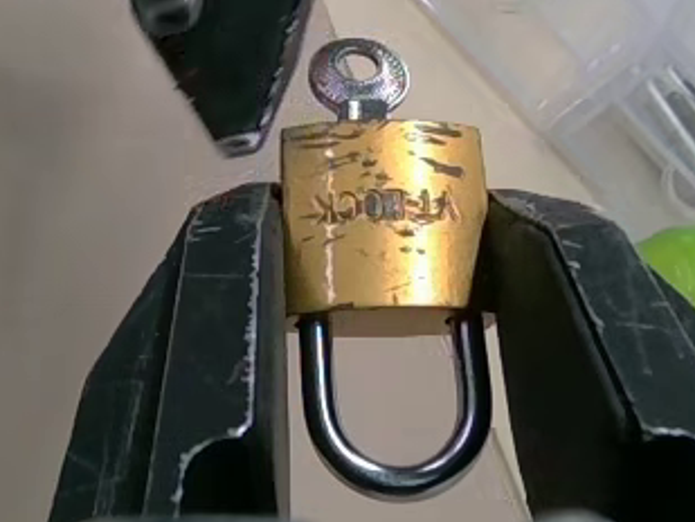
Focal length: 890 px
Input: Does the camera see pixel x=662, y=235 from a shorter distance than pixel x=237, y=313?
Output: nope
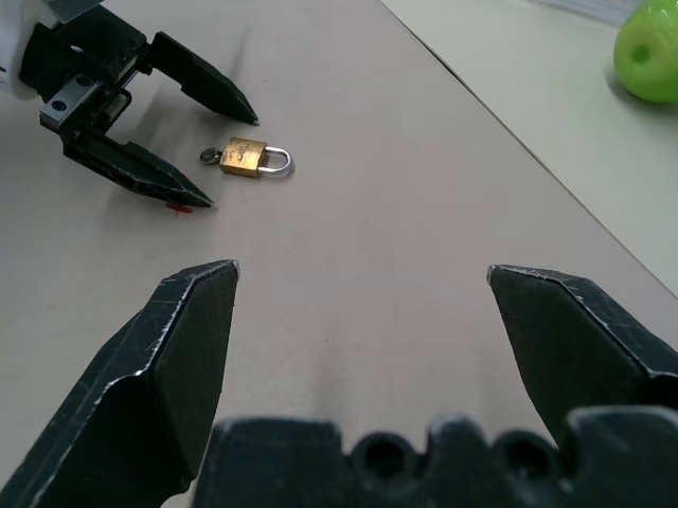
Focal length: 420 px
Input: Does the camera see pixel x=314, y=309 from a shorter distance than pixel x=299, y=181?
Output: yep
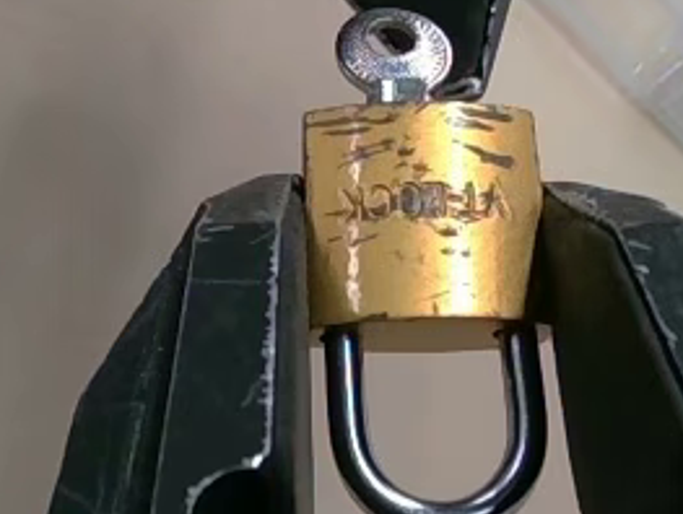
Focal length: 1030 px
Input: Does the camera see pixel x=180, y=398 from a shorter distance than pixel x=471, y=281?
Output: yep
